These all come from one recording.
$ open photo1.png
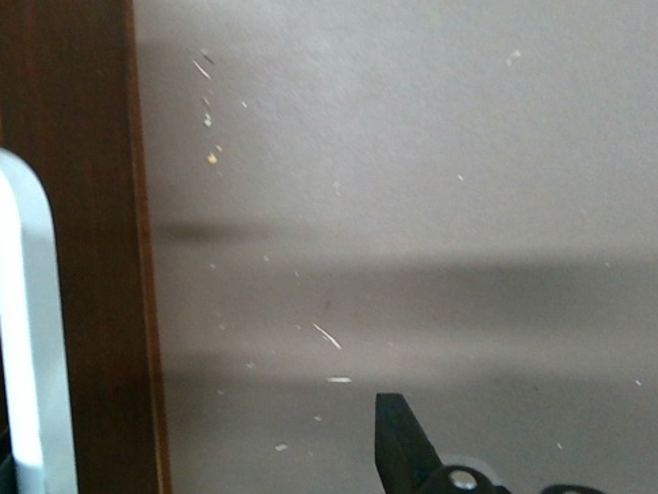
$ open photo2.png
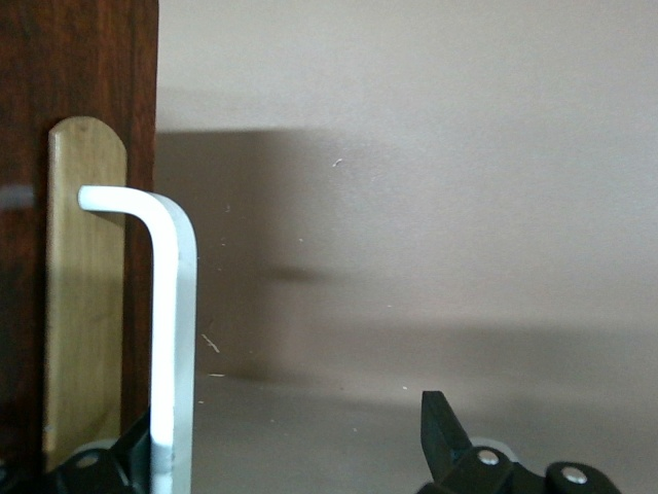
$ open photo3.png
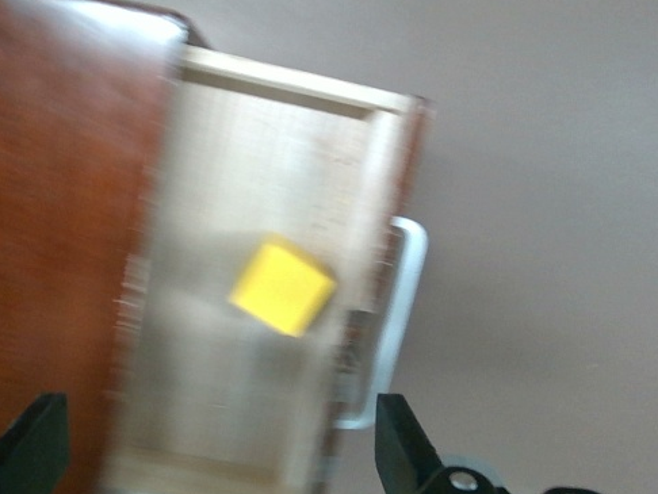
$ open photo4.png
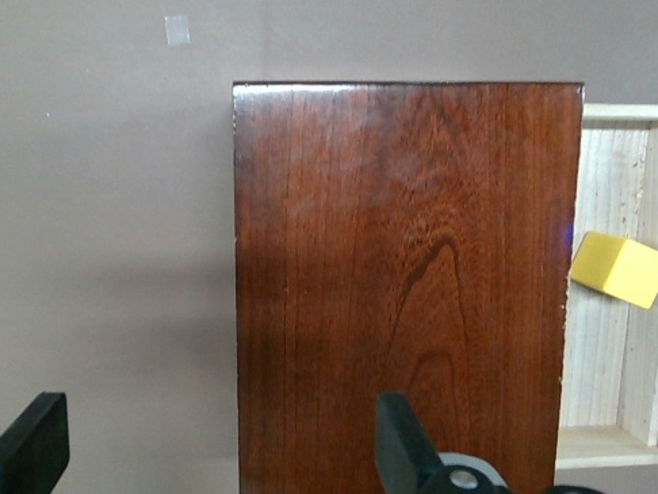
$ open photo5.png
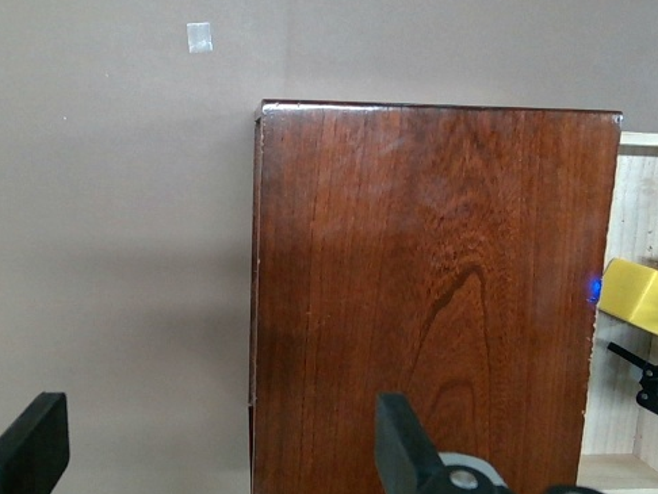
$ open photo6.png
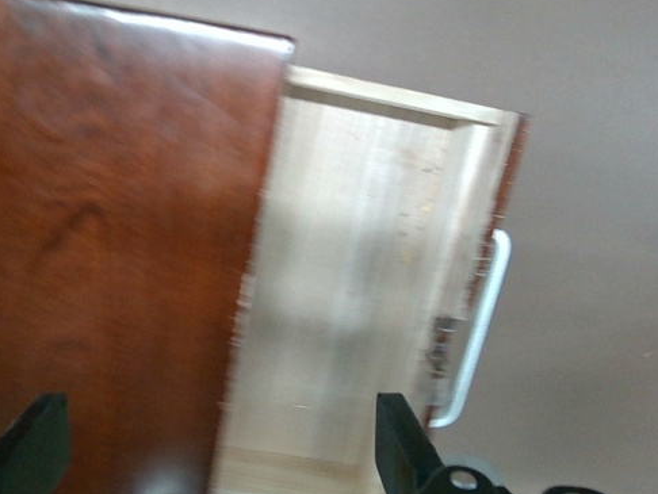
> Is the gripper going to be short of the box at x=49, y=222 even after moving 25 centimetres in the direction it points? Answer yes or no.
no
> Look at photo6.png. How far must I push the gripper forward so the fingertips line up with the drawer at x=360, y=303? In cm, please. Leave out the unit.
25.0
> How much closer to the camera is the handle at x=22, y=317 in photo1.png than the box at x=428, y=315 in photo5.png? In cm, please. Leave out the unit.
27.1
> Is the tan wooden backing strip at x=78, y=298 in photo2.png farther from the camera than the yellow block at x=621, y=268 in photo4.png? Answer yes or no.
no
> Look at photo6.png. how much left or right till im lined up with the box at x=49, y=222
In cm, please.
11.4 left
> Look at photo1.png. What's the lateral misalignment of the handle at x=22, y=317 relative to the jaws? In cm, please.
4.1 left
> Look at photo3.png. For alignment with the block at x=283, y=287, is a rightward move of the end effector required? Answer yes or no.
yes
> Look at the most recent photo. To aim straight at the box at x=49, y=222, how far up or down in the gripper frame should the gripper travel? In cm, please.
4.3 up
